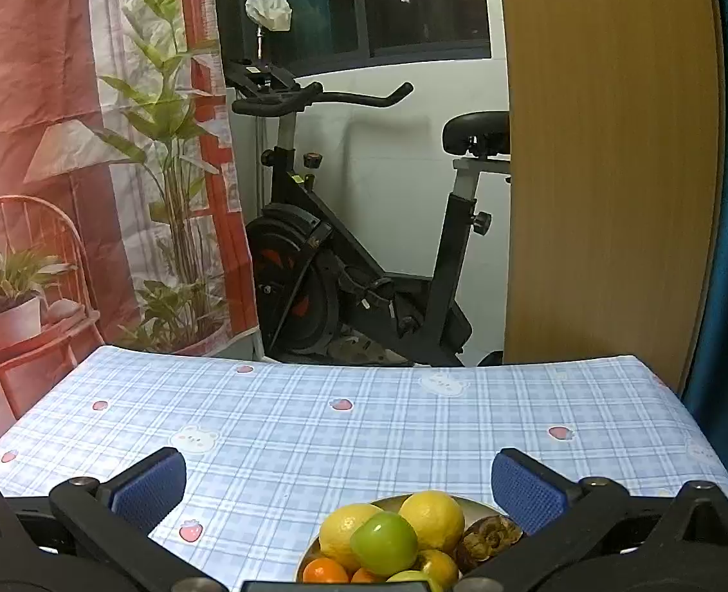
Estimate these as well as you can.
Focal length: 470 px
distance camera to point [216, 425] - 544 mm
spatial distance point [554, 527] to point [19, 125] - 1108 mm
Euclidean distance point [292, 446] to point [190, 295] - 858 mm
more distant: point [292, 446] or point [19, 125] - Point [19, 125]
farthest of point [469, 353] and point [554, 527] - Point [469, 353]
